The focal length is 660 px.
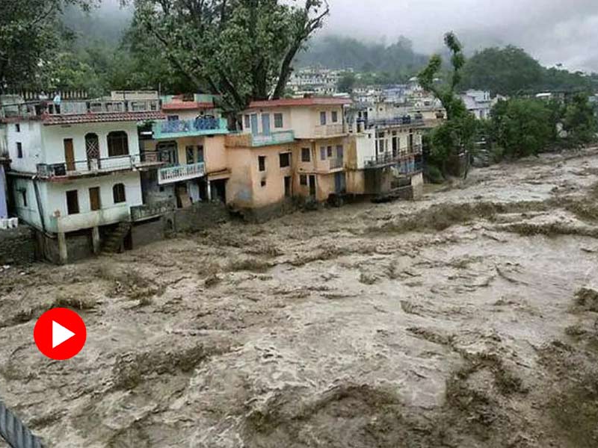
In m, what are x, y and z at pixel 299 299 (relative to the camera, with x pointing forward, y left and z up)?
(19.34, -0.01, -2.21)

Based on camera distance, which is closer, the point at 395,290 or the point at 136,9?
the point at 395,290

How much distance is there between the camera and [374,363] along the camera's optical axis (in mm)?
14647

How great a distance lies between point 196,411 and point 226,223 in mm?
18114

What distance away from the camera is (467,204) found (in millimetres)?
33068

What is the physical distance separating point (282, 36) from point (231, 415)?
84.3ft

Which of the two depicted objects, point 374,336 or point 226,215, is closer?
point 374,336

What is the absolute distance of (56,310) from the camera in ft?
61.8

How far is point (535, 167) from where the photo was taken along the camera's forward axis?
49392mm

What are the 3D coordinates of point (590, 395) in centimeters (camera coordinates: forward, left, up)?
(1323, -584, -344)

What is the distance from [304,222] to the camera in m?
31.4

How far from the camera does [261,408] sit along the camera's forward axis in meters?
12.9

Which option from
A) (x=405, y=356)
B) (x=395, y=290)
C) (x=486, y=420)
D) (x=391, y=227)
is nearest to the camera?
(x=486, y=420)

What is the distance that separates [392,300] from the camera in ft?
62.4

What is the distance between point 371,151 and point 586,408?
25286 millimetres

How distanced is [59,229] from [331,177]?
15529 millimetres

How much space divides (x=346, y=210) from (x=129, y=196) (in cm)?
1207

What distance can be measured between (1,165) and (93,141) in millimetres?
3466

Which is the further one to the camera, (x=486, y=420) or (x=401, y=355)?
(x=401, y=355)

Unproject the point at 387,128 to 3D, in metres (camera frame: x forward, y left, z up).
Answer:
(39.83, -5.36, 5.81)

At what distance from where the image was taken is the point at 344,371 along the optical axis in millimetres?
14313

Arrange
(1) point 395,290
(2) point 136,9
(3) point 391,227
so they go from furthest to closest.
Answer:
(2) point 136,9, (3) point 391,227, (1) point 395,290

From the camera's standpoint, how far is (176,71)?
121 feet
